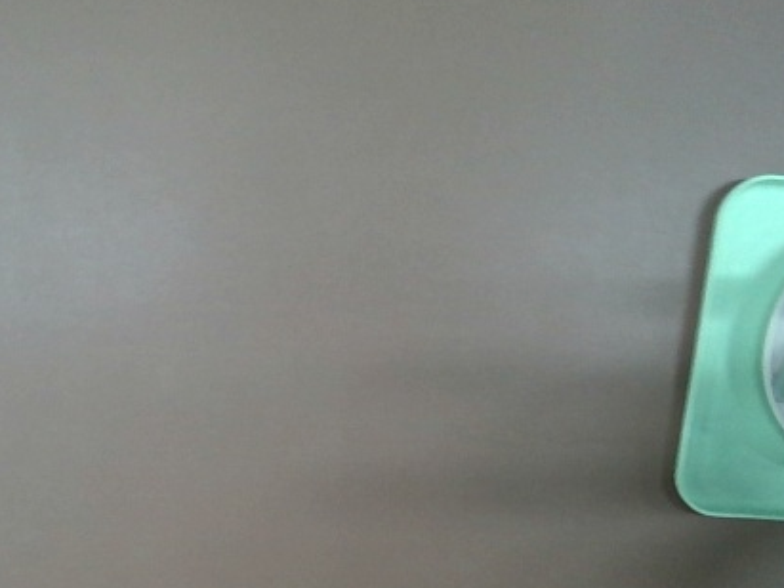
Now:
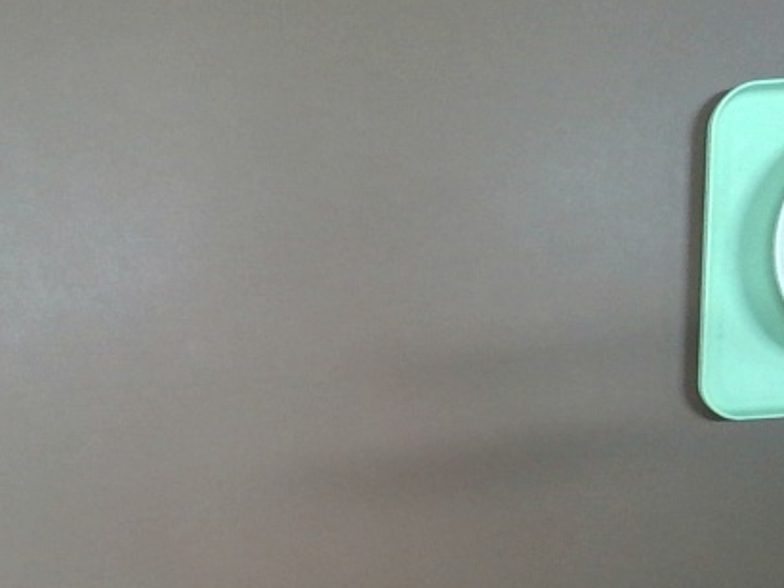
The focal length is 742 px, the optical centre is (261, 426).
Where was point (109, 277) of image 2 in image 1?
[87, 292]
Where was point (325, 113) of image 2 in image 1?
[328, 151]
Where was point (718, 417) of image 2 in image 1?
[690, 509]
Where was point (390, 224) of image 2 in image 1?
[381, 272]
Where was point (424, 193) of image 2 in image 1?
[420, 246]
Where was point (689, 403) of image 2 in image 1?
[665, 490]
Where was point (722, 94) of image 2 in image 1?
[733, 184]
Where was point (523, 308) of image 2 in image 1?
[507, 374]
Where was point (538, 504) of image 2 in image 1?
[499, 574]
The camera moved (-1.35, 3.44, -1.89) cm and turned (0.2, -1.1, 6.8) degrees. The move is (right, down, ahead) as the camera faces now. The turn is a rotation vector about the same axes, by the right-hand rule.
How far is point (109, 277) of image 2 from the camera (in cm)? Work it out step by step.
In image 1: (87, 292)
Lens distortion: small
Corrected for the turn = (87, 292) rotated by (-0.2, 1.1, -6.8) degrees = (88, 316)
Shift in y = 316 − 277 = 39 px
Pixels from centre = 316 − 426 = -110 px
Depth = (focal length × move down − pixels from centre × move ahead) ÷ shift = (742 × 3.44 − (-110) × (-1.89)) ÷ 39 = (2552.48 − 207.9) ÷ 39 = 2344.58 ÷ 39 = 60.1 cm
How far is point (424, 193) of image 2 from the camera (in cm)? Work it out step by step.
In image 1: (420, 246)
Lens distortion: small
Corrected for the turn = (420, 246) rotated by (-0.2, 1.1, -6.8) degrees = (412, 230)
Shift in y = 230 − 193 = 37 px
Pixels from centre = 230 − 426 = -196 px
Depth = (focal length × move down − pixels from centre × move ahead) ÷ shift = (742 × 3.44 − (-196) × (-1.89)) ÷ 37 = (2552.48 − 370.44) ÷ 37 = 2182.04 ÷ 37 = 59.0 cm
